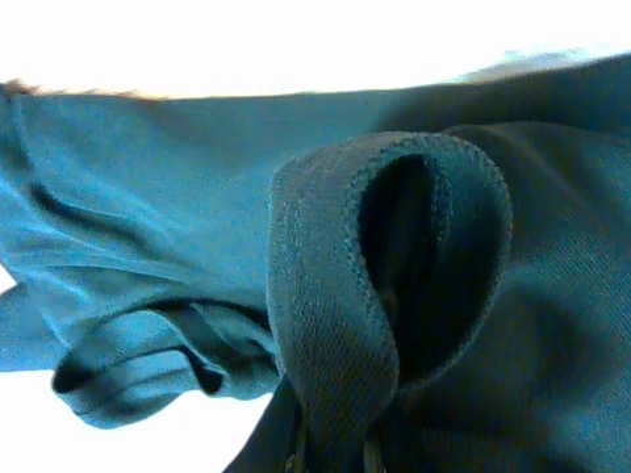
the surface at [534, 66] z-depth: 139 mm.
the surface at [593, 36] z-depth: 130 mm.
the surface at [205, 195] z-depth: 186 mm.
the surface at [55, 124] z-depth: 198 mm.
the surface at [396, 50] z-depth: 154 mm.
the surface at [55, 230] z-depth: 210 mm.
